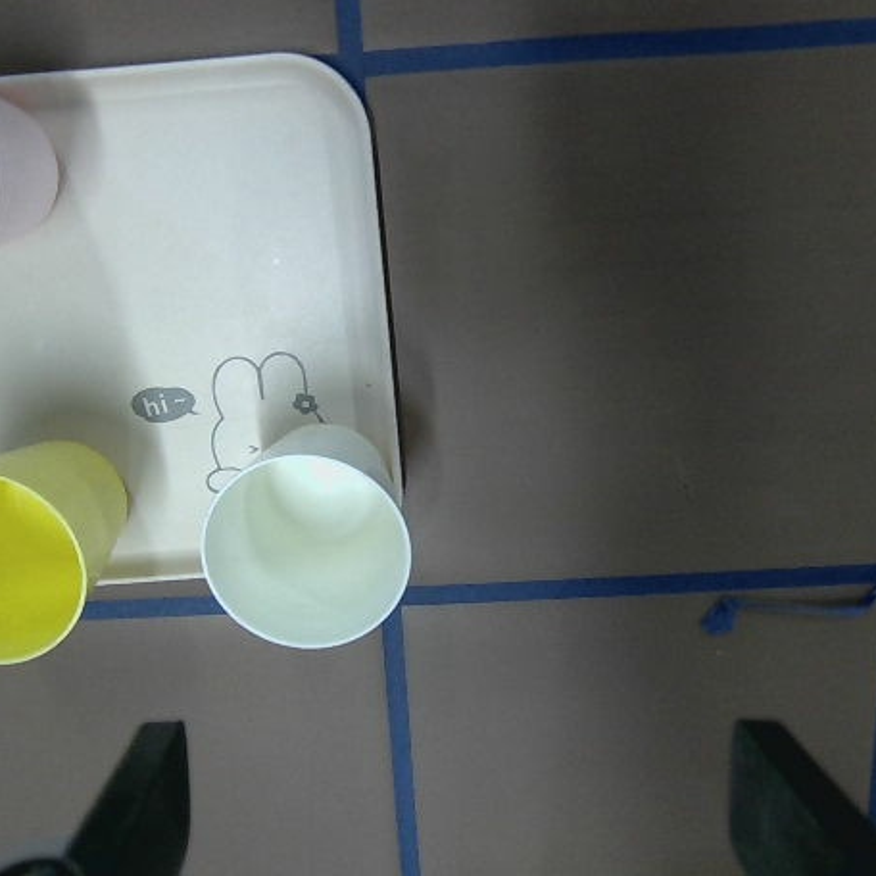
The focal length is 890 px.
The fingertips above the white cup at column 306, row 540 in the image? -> nope
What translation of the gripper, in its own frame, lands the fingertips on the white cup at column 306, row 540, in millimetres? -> left by 57 millimetres, then down by 26 millimetres, then forward by 245 millimetres
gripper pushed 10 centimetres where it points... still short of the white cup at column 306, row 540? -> yep
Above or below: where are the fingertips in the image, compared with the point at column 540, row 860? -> above
